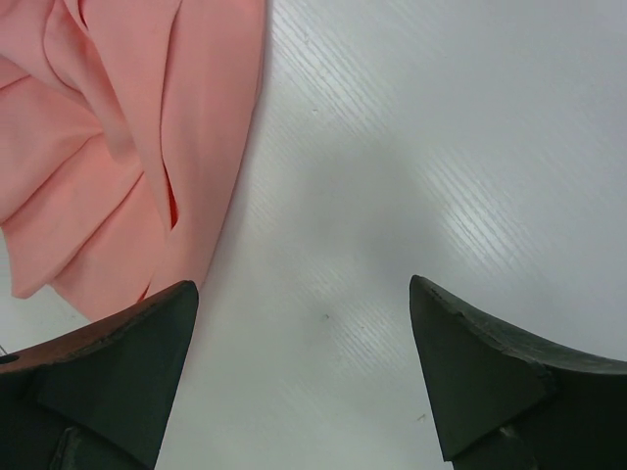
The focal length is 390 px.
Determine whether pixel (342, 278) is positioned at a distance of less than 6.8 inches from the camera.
nope
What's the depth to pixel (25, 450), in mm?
65 millimeters
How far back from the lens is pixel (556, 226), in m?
0.219 meters
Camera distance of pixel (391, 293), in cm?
24.4 centimeters
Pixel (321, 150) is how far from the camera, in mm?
242 millimeters
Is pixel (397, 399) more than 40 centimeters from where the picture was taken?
nope
